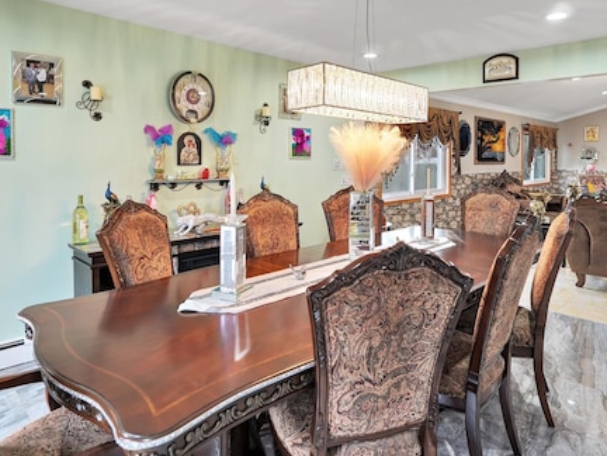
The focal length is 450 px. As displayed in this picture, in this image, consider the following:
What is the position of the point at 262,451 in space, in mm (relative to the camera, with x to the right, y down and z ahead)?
(-177, 960, 2009)

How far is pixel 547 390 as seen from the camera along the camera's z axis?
102 inches

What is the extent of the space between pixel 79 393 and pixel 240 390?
16.5 inches

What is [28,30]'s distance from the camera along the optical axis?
291 centimetres

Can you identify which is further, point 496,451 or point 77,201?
point 77,201

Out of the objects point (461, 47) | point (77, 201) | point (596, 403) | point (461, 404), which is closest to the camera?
point (461, 404)

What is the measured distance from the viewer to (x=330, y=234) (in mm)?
3566

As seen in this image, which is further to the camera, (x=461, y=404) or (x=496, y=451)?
(x=496, y=451)

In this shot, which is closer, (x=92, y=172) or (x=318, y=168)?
(x=92, y=172)

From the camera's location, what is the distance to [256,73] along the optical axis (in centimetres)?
429

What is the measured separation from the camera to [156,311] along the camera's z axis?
1.78m

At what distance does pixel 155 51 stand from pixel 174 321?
2653 millimetres

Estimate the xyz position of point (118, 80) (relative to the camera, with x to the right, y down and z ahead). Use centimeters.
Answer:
(-139, -112, 337)

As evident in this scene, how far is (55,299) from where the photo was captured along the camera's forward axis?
3237 mm

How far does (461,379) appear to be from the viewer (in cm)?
184

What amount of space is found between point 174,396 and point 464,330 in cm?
190

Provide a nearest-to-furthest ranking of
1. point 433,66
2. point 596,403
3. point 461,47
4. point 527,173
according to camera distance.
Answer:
point 596,403 → point 461,47 → point 433,66 → point 527,173

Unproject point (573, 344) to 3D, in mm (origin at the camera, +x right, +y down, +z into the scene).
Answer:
(2048, 871, 3368)

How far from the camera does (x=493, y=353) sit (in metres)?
1.84

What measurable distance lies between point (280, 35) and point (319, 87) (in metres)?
1.57

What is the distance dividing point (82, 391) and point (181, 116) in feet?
9.50

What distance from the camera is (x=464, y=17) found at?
3.14 metres

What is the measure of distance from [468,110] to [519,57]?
9.41 feet
